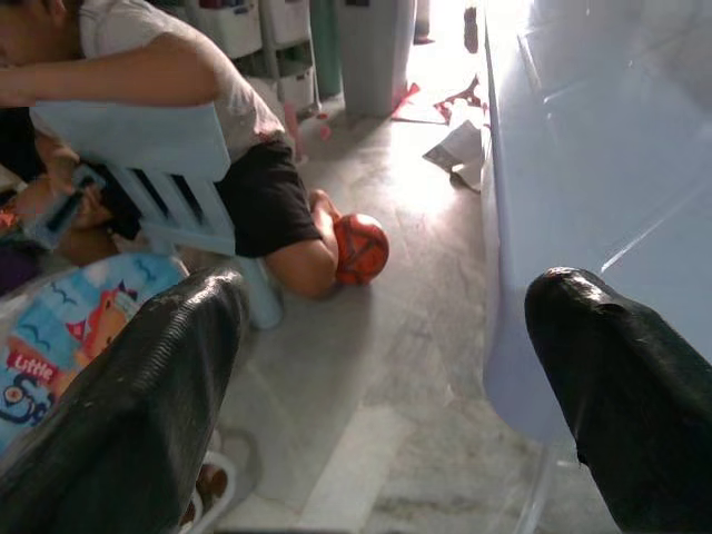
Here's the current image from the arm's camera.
point (x=531, y=99) z-depth:
29.4cm
measured depth of point (x=71, y=338):
77.6cm
point (x=23, y=393) depth from viewpoint:
75.9cm
farther item, point (x=79, y=19) vs point (x=279, y=428):
point (x=279, y=428)
